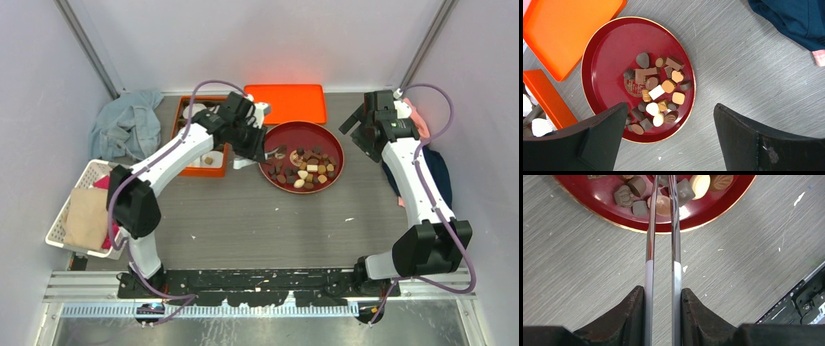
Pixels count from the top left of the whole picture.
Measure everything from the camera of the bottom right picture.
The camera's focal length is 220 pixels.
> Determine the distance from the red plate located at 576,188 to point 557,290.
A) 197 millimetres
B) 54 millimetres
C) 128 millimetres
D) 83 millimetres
C
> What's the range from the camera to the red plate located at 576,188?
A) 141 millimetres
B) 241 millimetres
B
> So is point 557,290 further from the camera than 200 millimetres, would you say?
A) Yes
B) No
A
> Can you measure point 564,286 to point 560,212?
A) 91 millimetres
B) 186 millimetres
A
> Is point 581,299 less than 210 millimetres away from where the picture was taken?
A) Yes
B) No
B
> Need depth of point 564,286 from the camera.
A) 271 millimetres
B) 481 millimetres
A
